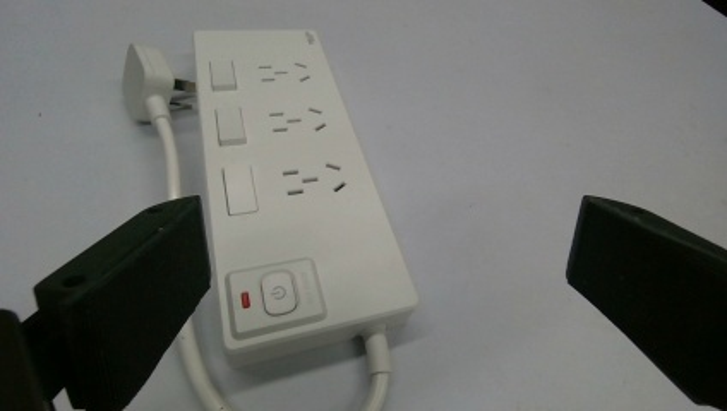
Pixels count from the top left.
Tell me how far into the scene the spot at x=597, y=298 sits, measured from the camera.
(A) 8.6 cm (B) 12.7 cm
A
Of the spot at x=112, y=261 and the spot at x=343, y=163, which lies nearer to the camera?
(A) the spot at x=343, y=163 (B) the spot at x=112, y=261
B
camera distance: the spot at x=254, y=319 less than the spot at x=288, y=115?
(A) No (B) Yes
B
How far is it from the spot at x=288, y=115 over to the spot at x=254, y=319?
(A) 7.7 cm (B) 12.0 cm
B
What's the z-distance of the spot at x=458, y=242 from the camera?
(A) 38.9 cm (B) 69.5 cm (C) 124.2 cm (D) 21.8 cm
D
